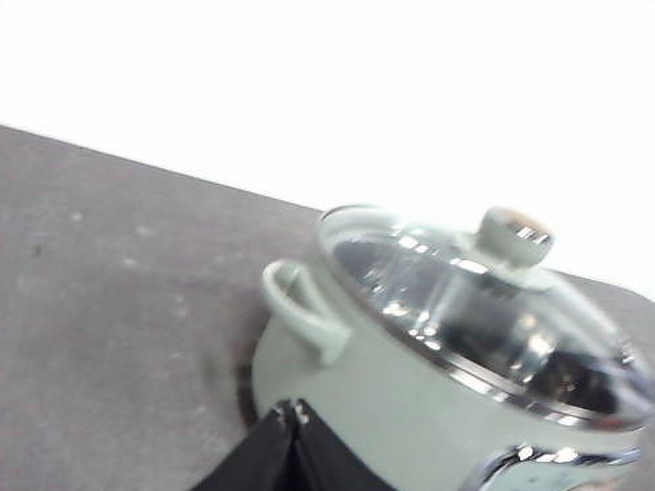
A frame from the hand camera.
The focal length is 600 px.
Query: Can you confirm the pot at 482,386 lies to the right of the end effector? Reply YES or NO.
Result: YES.
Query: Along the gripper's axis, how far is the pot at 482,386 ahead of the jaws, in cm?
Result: Approx. 15.0 cm.
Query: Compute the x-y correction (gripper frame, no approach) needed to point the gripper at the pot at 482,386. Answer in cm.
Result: Right: 9.4 cm, down: 7.4 cm.
